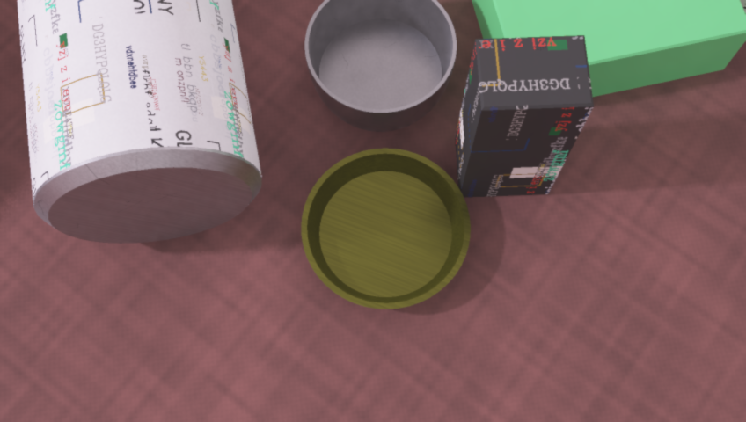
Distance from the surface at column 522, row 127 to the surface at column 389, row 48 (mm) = 96
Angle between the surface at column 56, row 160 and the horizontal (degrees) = 33
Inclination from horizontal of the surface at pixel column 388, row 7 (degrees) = 80
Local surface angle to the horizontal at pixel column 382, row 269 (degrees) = 0
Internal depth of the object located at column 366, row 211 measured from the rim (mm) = 8
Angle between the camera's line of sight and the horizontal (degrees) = 71
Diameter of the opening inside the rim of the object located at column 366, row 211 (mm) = 57
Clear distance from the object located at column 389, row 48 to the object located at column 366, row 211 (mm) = 8
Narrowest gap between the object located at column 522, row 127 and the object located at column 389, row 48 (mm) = 12
